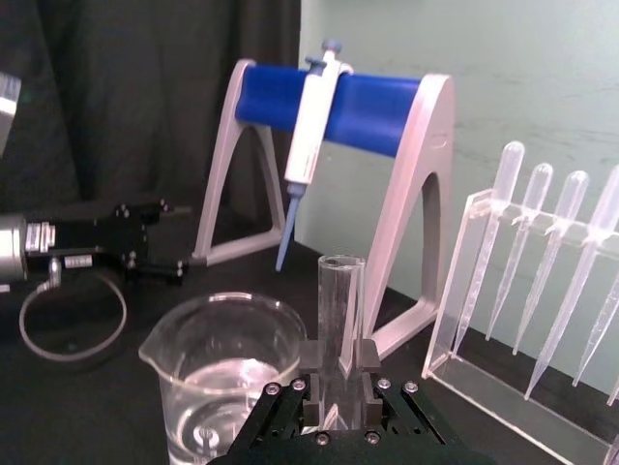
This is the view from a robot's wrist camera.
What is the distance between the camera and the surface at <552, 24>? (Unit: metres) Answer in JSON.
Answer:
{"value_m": 0.568}
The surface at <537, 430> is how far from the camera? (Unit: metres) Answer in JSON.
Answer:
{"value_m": 0.326}
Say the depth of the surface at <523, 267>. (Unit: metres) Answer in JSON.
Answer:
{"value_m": 0.688}
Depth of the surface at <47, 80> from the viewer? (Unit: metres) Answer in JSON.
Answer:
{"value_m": 0.621}
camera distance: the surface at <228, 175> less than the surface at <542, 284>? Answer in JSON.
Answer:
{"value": false}
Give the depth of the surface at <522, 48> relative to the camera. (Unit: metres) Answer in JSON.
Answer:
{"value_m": 0.602}
